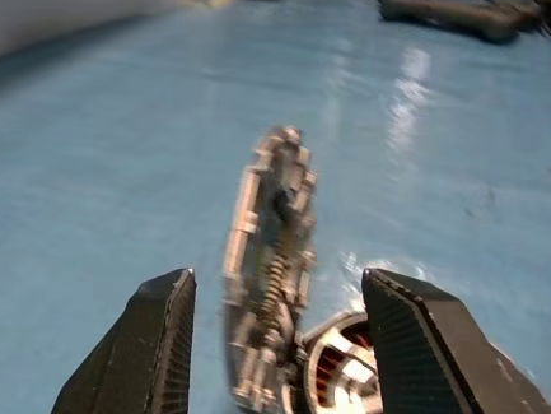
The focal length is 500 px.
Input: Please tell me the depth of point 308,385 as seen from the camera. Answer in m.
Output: approximately 0.163 metres
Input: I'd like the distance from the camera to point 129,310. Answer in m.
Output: approximately 0.079 metres
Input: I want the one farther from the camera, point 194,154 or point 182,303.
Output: point 194,154
